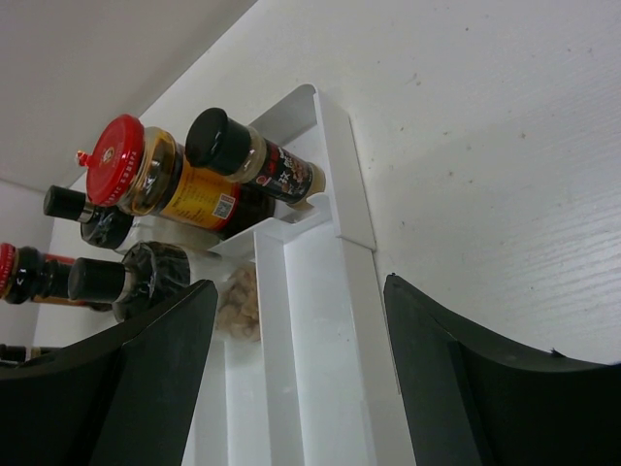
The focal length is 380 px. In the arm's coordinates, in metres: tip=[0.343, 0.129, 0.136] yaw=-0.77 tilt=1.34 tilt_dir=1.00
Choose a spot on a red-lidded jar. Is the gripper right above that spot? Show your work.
Red-lidded jar: pixel (141, 174)
Going straight down, the gripper lands at: (428, 321)
Error right in the image ≈ -0.127 m
Error up in the image ≈ 0.097 m
Image right, in the arm's axes = (cos(yaw), sin(yaw)) = (cos(-0.77), sin(-0.77)) = (0.718, -0.696)
Image up, in the arm's axes = (-sin(yaw), cos(yaw)) = (0.696, 0.718)
Move = error right · image right + error up · image up = -0.127 · (0.718, -0.696) + 0.097 · (0.696, 0.718) = (-0.024, 0.158) m
New position = tip + move = (0.343, 0.129) + (-0.024, 0.158) = (0.319, 0.287) m
Length of the move = √((-0.024)² + 0.158²) = 0.160 m
Lined up (within 0.02 m)? 0.160 ≥ 0.02, so no
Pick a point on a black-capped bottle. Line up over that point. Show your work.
Black-capped bottle: pixel (109, 228)
Going straight down, the gripper lands at: (428, 321)
Error right in the image ≈ -0.212 m
Error up in the image ≈ 0.088 m
Image right, in the arm's axes = (cos(yaw), sin(yaw)) = (cos(-0.77), sin(-0.77)) = (0.718, -0.696)
Image up, in the arm's axes = (-sin(yaw), cos(yaw)) = (0.696, 0.718)
Move = error right · image right + error up · image up = -0.212 · (0.718, -0.696) + 0.088 · (0.696, 0.718) = (-0.091, 0.211) m
New position = tip + move = (0.343, 0.129) + (-0.091, 0.211) = (0.252, 0.340) m
Length of the move = √((-0.091)² + 0.211²) = 0.230 m
Lined up to begin with (within 0.02 m)? 0.230 ≥ 0.02, so no
